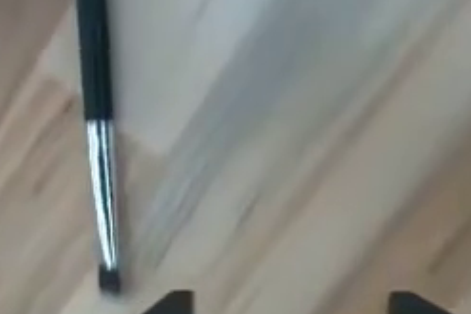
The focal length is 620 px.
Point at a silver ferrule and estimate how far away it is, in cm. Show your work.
Location: (102, 132)
Endpoints: (99, 120), (109, 268)
Apparent size = √((109 - 99)² + (268 - 120)²) = 148 px
True size ≈ 4.2 cm
Depth = focal length × true size / apparent size = 620 × 4.2 / 148 = 17.6 cm
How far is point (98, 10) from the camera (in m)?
0.16
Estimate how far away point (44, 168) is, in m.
0.17
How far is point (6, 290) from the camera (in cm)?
18.6
